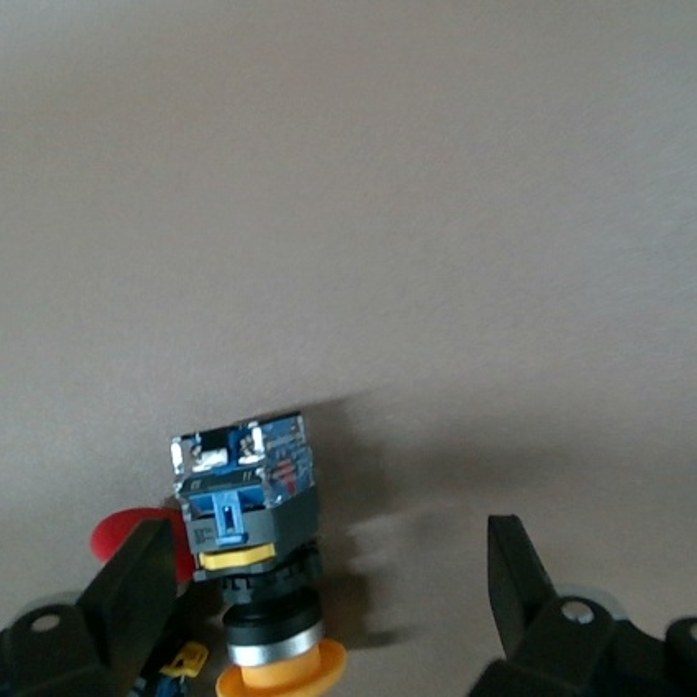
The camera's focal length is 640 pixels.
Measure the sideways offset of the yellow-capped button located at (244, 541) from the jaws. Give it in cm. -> Left by 2.5 cm
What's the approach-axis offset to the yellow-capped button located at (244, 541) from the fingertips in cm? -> 1.3 cm
